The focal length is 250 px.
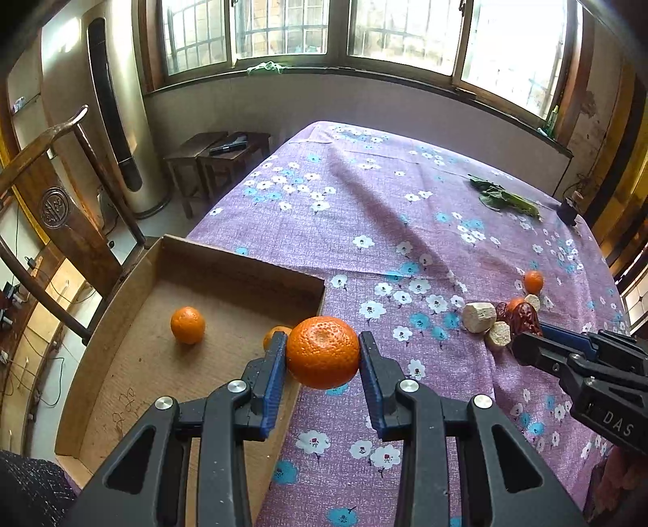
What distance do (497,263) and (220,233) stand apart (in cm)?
39.6

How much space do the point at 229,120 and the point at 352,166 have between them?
1272 millimetres

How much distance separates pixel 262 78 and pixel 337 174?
1.089 metres

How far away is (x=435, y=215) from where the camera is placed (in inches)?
14.32

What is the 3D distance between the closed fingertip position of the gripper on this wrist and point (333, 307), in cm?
13.0

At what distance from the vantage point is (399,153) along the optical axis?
50.0 cm

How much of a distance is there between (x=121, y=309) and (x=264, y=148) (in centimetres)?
131.0

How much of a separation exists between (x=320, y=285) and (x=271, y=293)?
0.057 meters

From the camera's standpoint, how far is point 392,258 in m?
0.305

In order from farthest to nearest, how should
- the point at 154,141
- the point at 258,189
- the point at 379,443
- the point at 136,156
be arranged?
the point at 154,141, the point at 136,156, the point at 258,189, the point at 379,443

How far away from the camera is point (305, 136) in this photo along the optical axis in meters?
0.516

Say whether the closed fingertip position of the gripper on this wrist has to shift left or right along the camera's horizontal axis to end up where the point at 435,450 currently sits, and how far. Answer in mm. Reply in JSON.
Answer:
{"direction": "right", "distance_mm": 30}

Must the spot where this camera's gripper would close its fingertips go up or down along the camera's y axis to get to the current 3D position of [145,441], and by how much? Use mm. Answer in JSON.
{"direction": "down", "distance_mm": 16}

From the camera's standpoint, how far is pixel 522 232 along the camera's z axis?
14.34 inches

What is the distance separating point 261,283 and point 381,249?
157 mm

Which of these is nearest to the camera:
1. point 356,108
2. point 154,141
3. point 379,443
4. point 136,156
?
point 379,443

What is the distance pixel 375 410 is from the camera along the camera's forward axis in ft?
0.240

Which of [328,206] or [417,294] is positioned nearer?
[417,294]

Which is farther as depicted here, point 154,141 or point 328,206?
point 154,141

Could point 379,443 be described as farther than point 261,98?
No

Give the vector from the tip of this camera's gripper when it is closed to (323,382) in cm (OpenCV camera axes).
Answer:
(0.0, 1.3, -2.9)

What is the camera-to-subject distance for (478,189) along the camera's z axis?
0.438 m

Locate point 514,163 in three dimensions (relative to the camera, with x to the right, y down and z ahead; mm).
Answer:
(1005, -577, 928)

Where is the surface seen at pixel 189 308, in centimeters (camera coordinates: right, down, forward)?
(-12.6, 3.3, 20.9)

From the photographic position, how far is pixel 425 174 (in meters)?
0.448

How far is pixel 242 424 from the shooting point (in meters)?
0.065

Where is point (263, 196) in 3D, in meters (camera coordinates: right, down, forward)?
(-0.093, -0.119, 0.363)
